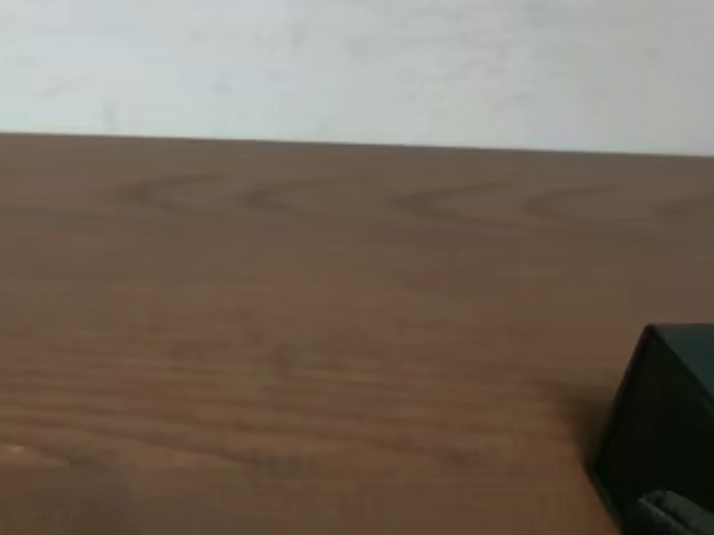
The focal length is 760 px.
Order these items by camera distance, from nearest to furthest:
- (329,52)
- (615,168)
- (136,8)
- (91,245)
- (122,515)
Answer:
(122,515), (91,245), (136,8), (329,52), (615,168)

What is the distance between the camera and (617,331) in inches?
17.44

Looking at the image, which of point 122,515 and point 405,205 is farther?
point 405,205

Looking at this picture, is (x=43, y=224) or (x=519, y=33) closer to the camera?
(x=43, y=224)

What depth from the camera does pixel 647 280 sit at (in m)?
0.495

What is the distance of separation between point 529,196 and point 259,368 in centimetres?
28.8

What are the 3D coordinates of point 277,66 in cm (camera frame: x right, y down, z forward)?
(-6.2, -15.4, 57.5)

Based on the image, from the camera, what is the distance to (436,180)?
0.585 meters

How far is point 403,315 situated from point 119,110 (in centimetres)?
29.4

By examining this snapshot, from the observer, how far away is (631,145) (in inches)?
26.25

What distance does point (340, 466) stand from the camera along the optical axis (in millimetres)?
329

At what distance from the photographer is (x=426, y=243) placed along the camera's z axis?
500 millimetres

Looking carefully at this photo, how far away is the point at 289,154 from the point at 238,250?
0.492 feet

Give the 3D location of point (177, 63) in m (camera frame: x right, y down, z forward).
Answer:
(-0.137, -0.154, 0.559)

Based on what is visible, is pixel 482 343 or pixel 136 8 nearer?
pixel 482 343

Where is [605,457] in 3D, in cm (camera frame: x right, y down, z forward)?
(10.3, 8.0, 33.5)

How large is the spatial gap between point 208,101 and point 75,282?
0.219 metres

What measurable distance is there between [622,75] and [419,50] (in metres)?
0.168

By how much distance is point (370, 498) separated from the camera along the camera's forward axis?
1.034 feet

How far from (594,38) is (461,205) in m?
0.181

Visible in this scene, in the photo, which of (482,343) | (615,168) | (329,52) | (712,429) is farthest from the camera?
(615,168)

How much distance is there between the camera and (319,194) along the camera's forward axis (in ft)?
1.772

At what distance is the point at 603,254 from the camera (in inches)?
20.35
